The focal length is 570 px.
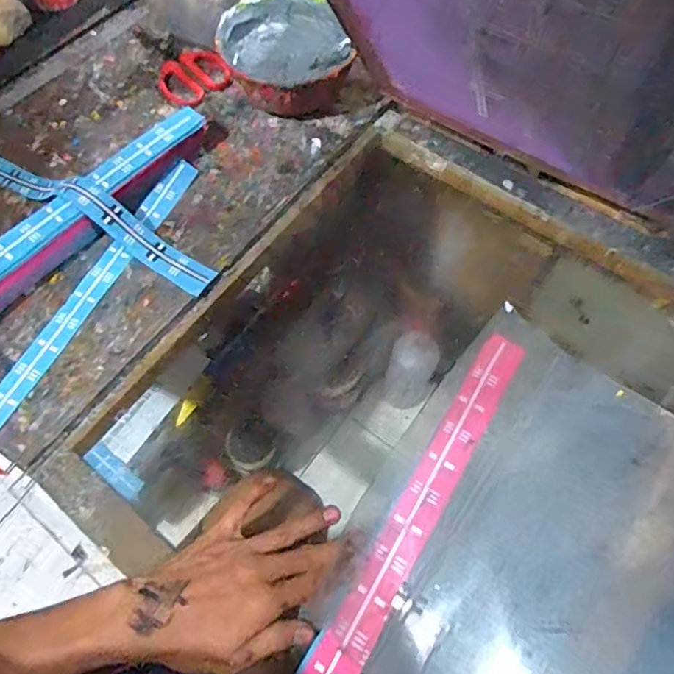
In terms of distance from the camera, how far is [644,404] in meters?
0.566

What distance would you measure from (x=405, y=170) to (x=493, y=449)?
1.102 ft

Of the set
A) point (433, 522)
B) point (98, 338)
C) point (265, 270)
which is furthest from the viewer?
point (265, 270)

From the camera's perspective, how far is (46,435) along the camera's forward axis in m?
0.511

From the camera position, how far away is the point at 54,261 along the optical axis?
573 mm

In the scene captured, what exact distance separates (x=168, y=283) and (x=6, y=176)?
272 mm

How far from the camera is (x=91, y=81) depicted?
2.342 ft

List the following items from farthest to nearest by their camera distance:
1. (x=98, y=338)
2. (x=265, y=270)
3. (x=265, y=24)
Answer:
(x=265, y=24) → (x=265, y=270) → (x=98, y=338)

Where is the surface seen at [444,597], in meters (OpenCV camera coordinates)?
(0.082, 0.205, 0.479)

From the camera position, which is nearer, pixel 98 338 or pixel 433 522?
pixel 433 522

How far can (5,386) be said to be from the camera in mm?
520

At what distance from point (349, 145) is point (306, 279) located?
0.186m

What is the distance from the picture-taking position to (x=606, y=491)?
537 mm

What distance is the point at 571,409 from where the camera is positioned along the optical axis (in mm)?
556

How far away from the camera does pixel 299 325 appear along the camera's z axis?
2.071 ft

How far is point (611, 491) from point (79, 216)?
0.577 metres

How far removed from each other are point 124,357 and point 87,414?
0.064 m

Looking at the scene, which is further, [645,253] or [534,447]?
[645,253]

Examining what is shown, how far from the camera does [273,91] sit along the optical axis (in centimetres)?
61.6

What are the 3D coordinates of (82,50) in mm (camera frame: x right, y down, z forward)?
(-362, -408, 743)

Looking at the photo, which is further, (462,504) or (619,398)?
(619,398)

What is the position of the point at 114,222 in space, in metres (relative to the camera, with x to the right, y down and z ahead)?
(-0.243, -0.125, 0.586)

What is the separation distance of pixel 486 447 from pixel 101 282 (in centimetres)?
41.6
